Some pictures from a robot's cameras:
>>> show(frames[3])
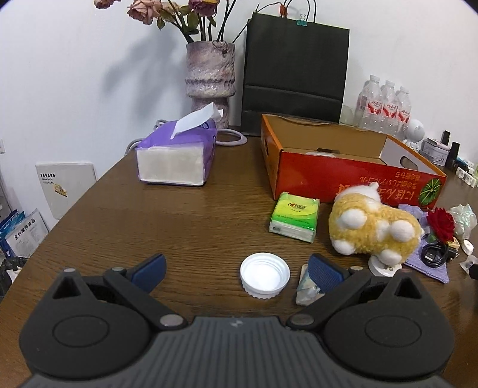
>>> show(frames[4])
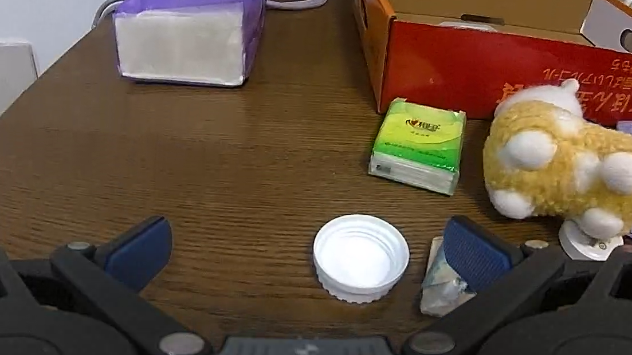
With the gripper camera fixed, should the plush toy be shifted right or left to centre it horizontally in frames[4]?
left

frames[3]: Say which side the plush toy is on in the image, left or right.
right

